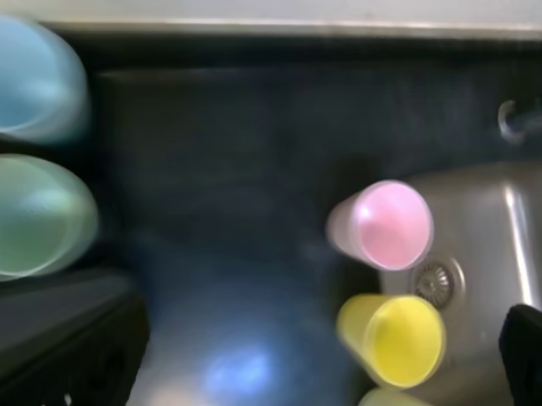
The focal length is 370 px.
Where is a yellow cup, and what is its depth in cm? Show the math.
Location: (390, 329)
Opposite edges: (342, 341), (444, 341)
Size in pixels = 444 − 342 = 102 px
Real size ≈ 10.0 cm
Depth = focal length × real size / size in pixels = 370 × 10.0 / 102 = 36.3 cm
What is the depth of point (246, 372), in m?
0.362
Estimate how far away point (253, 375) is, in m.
0.364
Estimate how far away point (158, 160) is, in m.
0.367
